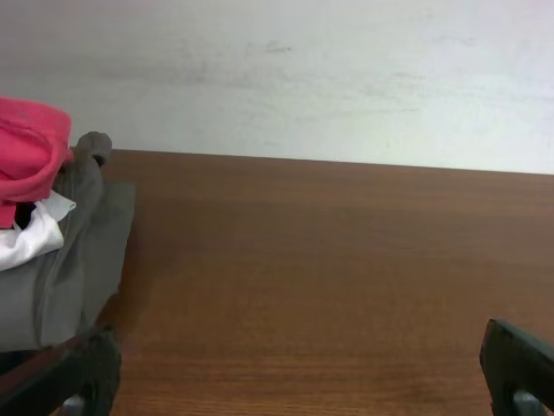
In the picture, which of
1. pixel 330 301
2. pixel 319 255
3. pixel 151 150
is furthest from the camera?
pixel 151 150

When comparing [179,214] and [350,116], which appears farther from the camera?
[350,116]

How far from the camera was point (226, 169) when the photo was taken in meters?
0.58

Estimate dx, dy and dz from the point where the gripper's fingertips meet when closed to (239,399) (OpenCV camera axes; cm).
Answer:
(-3.1, 9.8, 16.5)

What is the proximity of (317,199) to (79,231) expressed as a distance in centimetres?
29.2

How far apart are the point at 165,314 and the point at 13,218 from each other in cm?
13.4

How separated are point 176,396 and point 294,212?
26.8cm

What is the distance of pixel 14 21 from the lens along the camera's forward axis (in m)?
0.55

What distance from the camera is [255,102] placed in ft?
1.91

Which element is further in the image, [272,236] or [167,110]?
[167,110]

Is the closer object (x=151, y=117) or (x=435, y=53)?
(x=435, y=53)

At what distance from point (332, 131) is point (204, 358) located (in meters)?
0.41

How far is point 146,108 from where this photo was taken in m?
0.60

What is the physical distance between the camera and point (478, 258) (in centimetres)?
40.3

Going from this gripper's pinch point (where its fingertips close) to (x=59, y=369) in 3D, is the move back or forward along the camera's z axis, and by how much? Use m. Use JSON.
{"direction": "back", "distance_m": 0.020}

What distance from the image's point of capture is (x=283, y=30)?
530mm

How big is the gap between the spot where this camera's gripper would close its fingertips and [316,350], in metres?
0.22

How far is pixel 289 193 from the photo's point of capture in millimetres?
522

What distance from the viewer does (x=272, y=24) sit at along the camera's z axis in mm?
527

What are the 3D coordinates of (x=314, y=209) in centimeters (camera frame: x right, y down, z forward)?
(5.0, 0.2, 48.6)

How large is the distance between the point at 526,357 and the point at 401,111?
549 mm

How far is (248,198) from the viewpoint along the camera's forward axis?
1.673 feet

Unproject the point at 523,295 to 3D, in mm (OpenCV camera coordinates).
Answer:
(244, 86, 352)

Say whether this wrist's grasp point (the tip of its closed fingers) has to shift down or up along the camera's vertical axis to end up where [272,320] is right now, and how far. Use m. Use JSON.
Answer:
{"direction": "down", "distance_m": 0.062}

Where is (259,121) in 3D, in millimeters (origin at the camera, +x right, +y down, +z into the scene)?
(-27, -136, 597)

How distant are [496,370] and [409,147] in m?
0.56

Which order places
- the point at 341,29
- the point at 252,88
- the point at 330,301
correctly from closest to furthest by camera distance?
the point at 330,301
the point at 341,29
the point at 252,88
